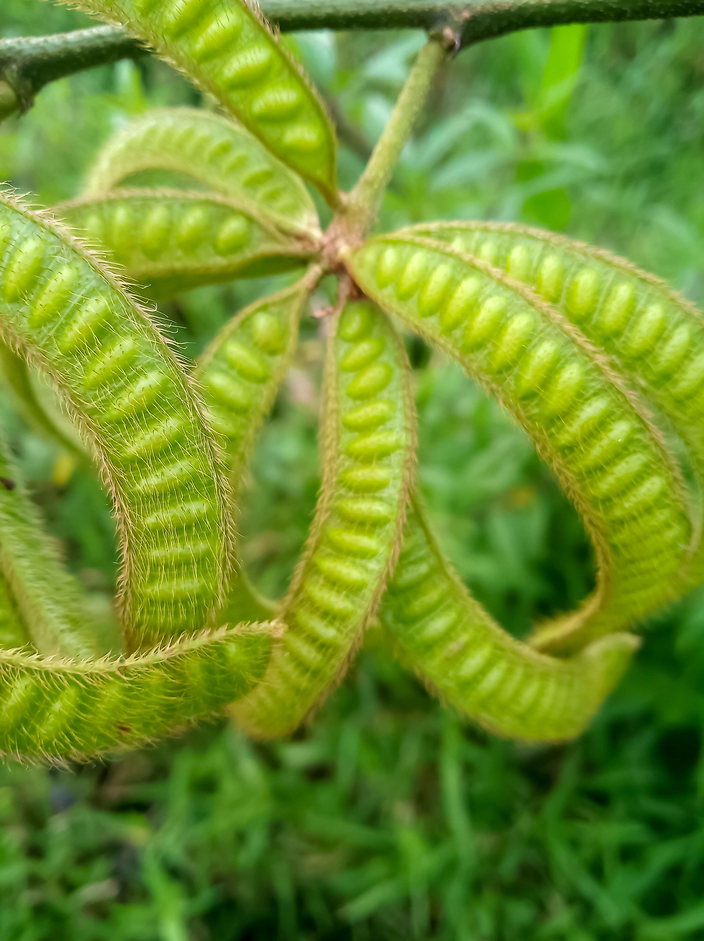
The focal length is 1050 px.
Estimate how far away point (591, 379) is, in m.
0.115
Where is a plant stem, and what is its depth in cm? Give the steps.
Position in the image: (393, 139)
Endpoints: (353, 229), (436, 39)
Apparent span = sqrt((436 - 353)^2 + (229 - 39)^2) = 207 px
Actual span ≈ 2.6 cm
Depth = focal length * actual span / apparent span = 1050 * 2.6 / 207 = 13.2 cm
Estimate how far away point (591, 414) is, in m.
0.115
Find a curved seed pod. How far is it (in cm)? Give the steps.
Position in the image: (341, 520)
Endpoints: (292, 727), (390, 325)
Apparent span = sqrt((390 - 292)^2 + (727 - 325)^2) = 414 px
Actual span ≈ 4.8 cm
Depth = focal length * actual span / apparent span = 1050 * 4.8 / 414 = 12.2 cm
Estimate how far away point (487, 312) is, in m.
0.116
